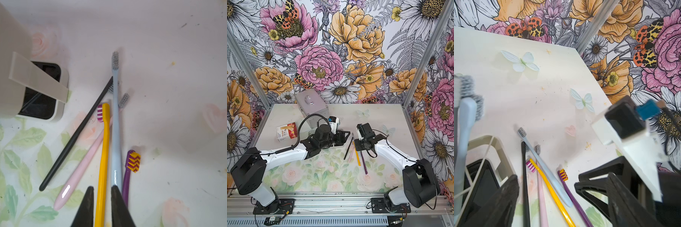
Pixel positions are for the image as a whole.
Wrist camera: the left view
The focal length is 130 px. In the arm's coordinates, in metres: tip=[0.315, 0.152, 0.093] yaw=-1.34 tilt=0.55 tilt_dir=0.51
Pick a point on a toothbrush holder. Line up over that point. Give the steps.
Toothbrush holder: pixel (6, 45)
Spot straight below the gripper: (112, 160)
Offset right in the picture ≈ -0.068 m
Offset up in the picture ≈ 0.099 m
Picture right, in the arm's axes = (cos(yaw), sin(yaw)) = (cos(-1.34), sin(-1.34)) = (0.229, -0.973)
Picture up, in the arm's axes = (-sin(yaw), cos(yaw)) = (0.973, 0.229)
Move = offset right × picture right + offset up × picture up = -0.068 × (0.229, -0.973) + 0.099 × (0.973, 0.229) = (0.081, 0.089) m
Target = tip + move = (0.315, 0.152) + (0.081, 0.089) = (0.396, 0.241) m
Length of the move = √(0.081² + 0.089²) = 0.120 m
Lined up before the move (within 0.02 m)? 0.120 ≥ 0.02, so no
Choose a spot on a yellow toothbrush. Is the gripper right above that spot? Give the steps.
Yellow toothbrush: pixel (105, 138)
Spot straight below the gripper: (112, 160)
Offset right in the picture ≈ -0.009 m
Offset up in the picture ≈ 0.030 m
Picture right, in the arm's axes = (cos(yaw), sin(yaw)) = (cos(-1.34), sin(-1.34)) = (0.229, -0.973)
Picture up, in the arm's axes = (-sin(yaw), cos(yaw)) = (0.973, 0.229)
Move = offset right × picture right + offset up × picture up = -0.009 × (0.229, -0.973) + 0.030 × (0.973, 0.229) = (0.027, 0.016) m
Target = tip + move = (0.315, 0.152) + (0.027, 0.016) = (0.342, 0.168) m
Length of the move = √(0.027² + 0.016²) = 0.031 m
Lined up (within 0.02 m)? 0.031 ≥ 0.02, so no
